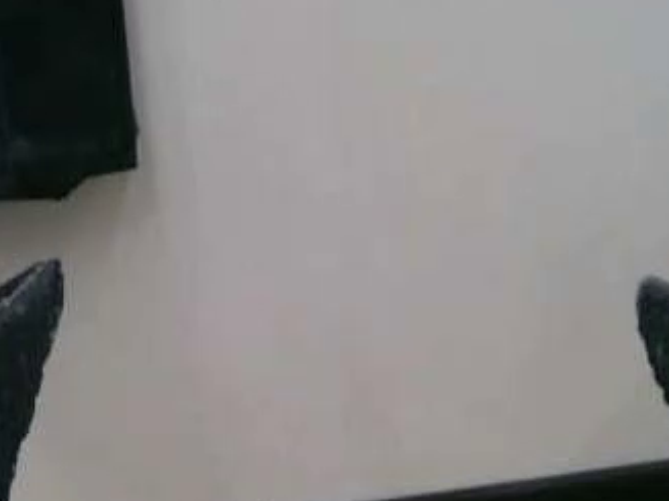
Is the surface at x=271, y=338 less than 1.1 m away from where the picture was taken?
Yes
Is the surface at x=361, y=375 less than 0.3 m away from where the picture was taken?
No
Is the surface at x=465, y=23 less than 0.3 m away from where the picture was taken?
No
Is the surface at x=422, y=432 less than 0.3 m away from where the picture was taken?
No
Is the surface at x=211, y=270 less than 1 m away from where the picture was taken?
Yes
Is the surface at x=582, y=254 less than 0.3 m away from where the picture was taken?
No
